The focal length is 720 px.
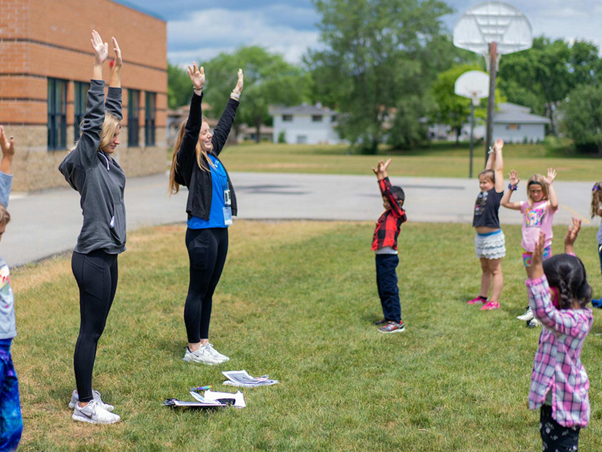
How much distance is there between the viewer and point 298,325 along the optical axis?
761 centimetres

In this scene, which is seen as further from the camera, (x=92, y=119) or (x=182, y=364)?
(x=182, y=364)

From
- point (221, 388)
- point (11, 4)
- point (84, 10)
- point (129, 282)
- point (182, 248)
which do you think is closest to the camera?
point (221, 388)

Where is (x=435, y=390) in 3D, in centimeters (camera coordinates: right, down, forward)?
(106, 129, 568)

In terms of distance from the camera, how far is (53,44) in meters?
22.3

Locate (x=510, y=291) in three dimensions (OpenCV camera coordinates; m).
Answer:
(2.77, 0.87, 9.58)

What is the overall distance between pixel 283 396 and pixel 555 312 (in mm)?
2552

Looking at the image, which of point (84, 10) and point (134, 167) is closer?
point (84, 10)

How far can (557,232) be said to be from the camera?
14782mm

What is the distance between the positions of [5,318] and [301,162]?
45466mm

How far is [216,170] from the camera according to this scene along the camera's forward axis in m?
6.12

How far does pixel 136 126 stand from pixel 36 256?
62.9 feet

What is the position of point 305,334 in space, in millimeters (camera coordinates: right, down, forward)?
(40, 1094, 7280)

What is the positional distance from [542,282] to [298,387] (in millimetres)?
2708

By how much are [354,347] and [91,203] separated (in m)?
3.17

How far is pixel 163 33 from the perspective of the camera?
31.8 meters

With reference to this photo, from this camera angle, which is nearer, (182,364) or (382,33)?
(182,364)

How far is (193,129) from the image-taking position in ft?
19.1

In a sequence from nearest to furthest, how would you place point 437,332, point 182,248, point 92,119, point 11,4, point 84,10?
point 92,119 → point 437,332 → point 182,248 → point 11,4 → point 84,10

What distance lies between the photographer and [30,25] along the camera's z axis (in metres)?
20.9

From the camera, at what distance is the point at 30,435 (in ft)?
15.0

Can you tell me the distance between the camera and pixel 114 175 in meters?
4.83

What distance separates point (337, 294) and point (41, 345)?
3.93 metres
